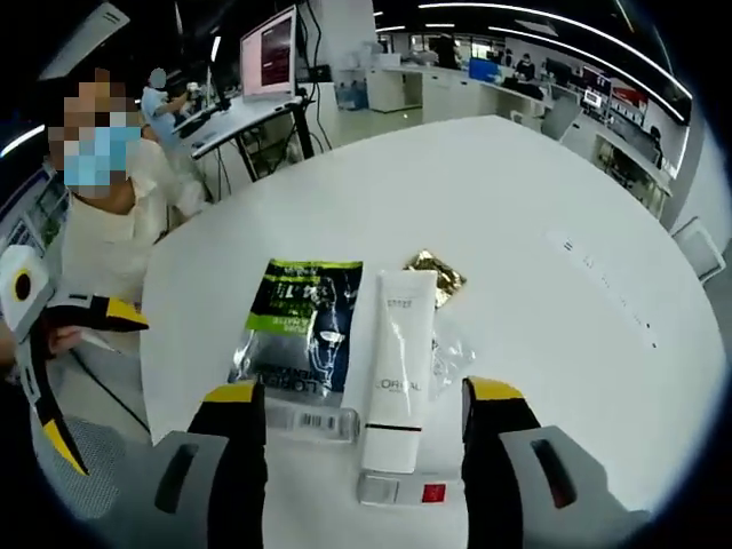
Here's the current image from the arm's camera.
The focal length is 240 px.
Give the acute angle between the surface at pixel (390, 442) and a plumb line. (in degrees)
Approximately 84 degrees

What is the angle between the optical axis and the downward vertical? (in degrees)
Approximately 39 degrees

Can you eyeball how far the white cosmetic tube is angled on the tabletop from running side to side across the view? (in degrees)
Approximately 85 degrees

